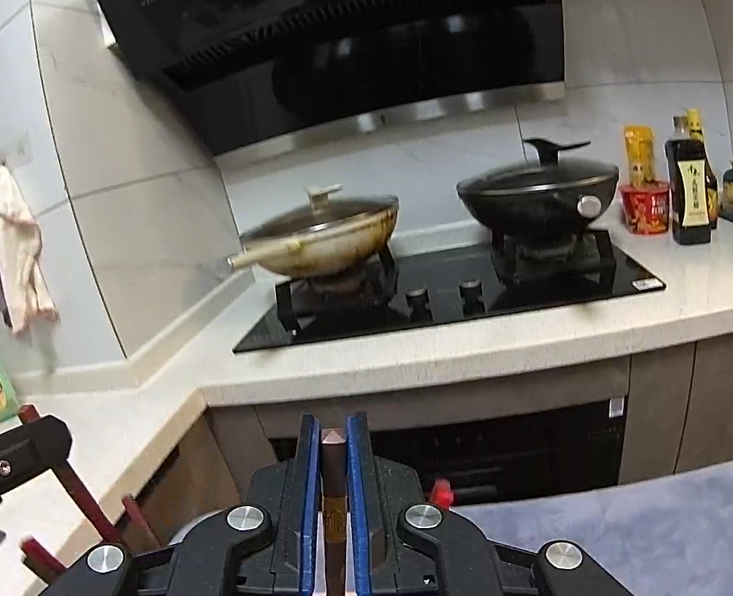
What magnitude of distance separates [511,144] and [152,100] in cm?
86.0

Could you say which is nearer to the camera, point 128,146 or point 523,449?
point 523,449

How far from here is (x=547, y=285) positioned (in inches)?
29.11

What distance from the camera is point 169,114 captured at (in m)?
0.947

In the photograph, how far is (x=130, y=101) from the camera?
0.803 meters

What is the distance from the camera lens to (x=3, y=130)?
59.4 centimetres

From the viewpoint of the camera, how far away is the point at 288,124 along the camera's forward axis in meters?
1.024

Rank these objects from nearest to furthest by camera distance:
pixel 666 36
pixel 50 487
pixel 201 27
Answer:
pixel 50 487
pixel 201 27
pixel 666 36

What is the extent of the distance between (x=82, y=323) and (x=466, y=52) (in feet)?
3.125

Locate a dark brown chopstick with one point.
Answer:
(334,565)

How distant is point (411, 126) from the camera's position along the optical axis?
3.487 feet

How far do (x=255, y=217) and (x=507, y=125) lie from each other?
709 mm

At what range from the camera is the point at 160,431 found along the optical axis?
0.579m

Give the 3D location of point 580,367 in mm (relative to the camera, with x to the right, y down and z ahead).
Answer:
(309, 97, 594)

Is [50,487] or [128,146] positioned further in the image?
[128,146]

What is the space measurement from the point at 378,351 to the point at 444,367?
109 mm

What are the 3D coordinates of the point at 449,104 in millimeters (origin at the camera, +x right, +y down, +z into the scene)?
(198, -450, 978)

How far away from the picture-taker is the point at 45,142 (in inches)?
23.34
